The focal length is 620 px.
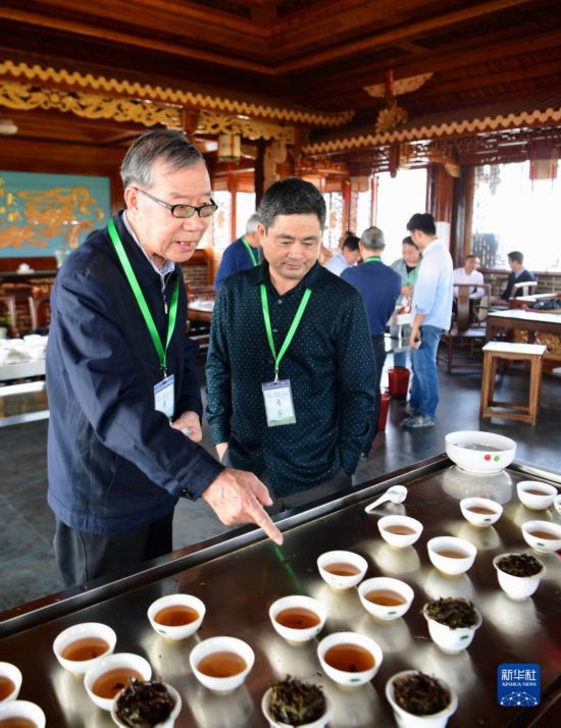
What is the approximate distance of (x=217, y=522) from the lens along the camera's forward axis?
3.40 metres

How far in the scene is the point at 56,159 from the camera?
31.5 ft

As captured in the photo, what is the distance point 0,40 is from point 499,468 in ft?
18.3

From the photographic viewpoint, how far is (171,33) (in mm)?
5652

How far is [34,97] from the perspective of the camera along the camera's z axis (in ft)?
17.3

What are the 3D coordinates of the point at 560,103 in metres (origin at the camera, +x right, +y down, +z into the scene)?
(2.42, -2.25, 5.39)

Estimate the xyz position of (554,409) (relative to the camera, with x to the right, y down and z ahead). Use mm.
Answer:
(2548, 422, 5801)

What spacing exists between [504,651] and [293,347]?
41.8 inches

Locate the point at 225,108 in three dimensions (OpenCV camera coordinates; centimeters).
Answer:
(-55, -257, 627)

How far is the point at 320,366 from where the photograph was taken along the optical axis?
194 cm

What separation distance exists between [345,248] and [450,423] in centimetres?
185

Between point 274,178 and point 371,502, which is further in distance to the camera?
point 274,178

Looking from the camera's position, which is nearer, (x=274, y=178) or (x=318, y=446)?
(x=318, y=446)

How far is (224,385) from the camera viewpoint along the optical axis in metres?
2.10

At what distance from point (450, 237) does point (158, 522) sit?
8665 millimetres

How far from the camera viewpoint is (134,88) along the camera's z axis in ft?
18.3

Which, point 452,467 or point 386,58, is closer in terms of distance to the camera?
point 452,467

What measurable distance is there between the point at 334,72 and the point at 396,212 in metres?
3.31

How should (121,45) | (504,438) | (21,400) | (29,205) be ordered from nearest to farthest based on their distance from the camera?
(504,438)
(21,400)
(121,45)
(29,205)

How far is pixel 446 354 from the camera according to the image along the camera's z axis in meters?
8.28

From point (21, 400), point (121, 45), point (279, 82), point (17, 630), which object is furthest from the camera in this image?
point (279, 82)

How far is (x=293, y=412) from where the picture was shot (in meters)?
1.92

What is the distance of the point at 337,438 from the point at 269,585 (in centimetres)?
81
